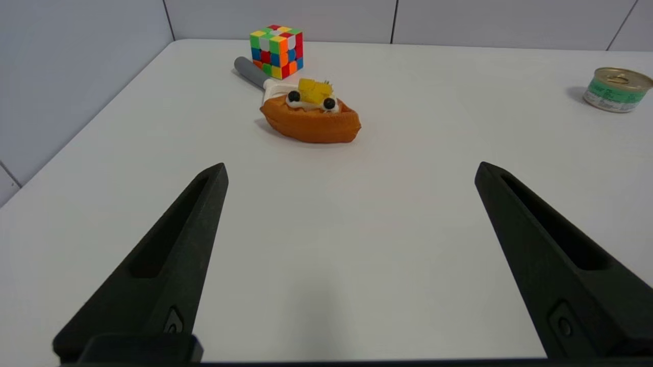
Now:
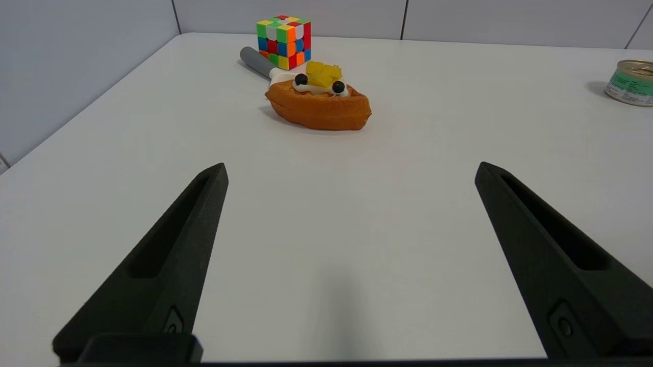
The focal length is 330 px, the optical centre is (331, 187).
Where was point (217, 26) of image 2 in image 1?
[210, 32]
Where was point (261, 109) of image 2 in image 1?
[256, 122]
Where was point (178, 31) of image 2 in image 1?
[172, 38]
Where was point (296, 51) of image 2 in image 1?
[289, 61]
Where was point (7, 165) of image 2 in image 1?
[18, 185]
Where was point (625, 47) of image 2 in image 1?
[607, 48]
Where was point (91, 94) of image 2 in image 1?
[92, 108]
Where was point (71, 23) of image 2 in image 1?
[71, 42]
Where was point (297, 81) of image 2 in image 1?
[290, 98]
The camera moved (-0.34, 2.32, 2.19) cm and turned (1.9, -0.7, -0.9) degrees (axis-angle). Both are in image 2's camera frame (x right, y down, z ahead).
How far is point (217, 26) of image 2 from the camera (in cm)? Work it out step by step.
In image 1: (210, 32)
Lens distortion: small
With the camera's turn undone = (210, 32) rotated by (-1.9, 0.7, 0.9) degrees = (219, 44)
Disparity in y = 44 - 26 = 18 px
Pixels from centre = 44 - 187 = -143 px
Depth = (focal length * move down - pixels from centre * move ahead) / disparity = (330 * 2.32 - (-143) * 2.19) / 18 = (765.6 - (-313.17)) / 18 = 1078.77 / 18 = 59.9 cm
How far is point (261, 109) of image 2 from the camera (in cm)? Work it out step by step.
In image 1: (256, 122)
Lens distortion: small
With the camera's turn undone = (256, 122) rotated by (-1.9, 0.7, 0.9) degrees = (262, 132)
Disparity in y = 132 - 109 = 23 px
Pixels from centre = 132 - 187 = -55 px
Depth = (focal length * move down - pixels from centre * move ahead) / disparity = (330 * 2.32 - (-55) * 2.19) / 23 = (765.6 - (-120.45)) / 23 = 886.05 / 23 = 38.5 cm
